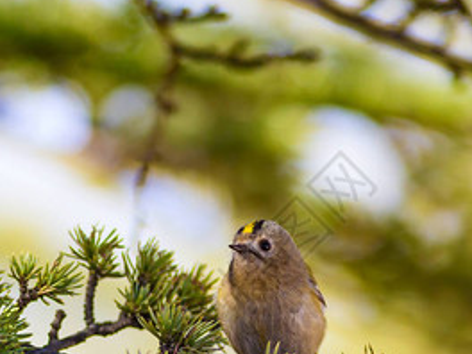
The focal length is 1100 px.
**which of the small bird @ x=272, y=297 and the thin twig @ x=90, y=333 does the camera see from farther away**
The small bird is more distant.

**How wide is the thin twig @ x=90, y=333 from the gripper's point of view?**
My estimate is 0.004m.

